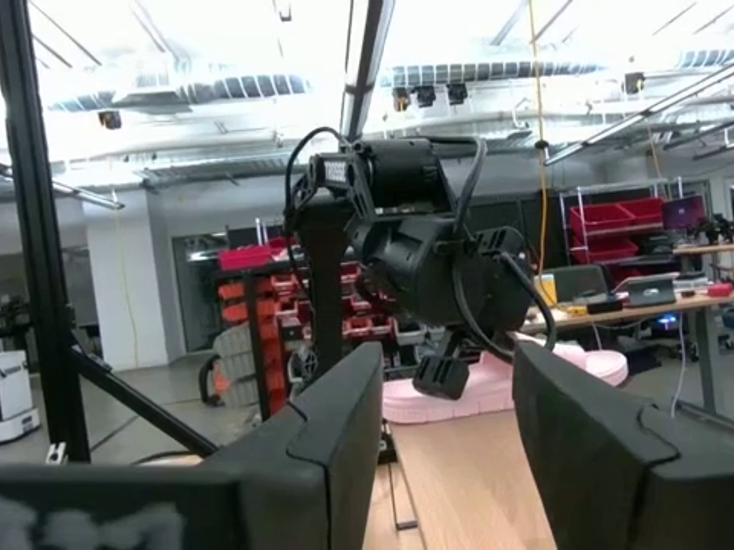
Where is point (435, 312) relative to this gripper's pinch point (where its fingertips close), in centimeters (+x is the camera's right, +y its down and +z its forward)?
(3.1, 0.7, 24.0)

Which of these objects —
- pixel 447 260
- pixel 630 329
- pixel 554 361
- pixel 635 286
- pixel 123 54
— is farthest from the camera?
pixel 123 54

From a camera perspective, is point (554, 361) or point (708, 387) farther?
point (708, 387)

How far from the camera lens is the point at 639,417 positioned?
0.219 ft

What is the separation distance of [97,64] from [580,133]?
179.28 inches

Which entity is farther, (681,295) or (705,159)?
(705,159)

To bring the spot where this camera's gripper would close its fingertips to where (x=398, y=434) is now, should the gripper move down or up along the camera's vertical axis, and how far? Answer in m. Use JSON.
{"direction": "down", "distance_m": 0.116}

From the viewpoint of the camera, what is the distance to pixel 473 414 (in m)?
0.431

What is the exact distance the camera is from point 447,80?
4070 millimetres

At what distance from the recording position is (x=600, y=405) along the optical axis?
71 mm

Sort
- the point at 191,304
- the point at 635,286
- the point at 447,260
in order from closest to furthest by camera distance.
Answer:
the point at 447,260 → the point at 635,286 → the point at 191,304

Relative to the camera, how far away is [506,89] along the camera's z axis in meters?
4.718

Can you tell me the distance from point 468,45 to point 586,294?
2301 millimetres

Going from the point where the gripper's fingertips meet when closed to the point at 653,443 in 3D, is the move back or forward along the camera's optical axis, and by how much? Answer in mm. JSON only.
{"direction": "back", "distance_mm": 49}

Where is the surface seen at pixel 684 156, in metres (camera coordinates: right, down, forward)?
(3.449, -1.291, 5.146)

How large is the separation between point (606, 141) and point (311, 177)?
5.569m

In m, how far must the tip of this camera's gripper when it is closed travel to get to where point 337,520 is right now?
0.049

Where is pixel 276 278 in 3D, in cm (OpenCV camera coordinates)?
(-42.6, 1.8, 237.6)

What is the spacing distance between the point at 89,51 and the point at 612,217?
4657 millimetres

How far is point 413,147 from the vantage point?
402 millimetres

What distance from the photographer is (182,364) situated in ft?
18.885

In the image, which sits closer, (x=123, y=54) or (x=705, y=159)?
(x=123, y=54)

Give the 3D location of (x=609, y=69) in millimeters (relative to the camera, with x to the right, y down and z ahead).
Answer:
(2148, -1824, 4244)

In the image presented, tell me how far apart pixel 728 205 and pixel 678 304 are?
147.80 inches

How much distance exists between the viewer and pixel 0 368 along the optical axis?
380.6 cm

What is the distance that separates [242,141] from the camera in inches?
186.26

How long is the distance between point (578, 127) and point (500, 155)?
36.61 inches
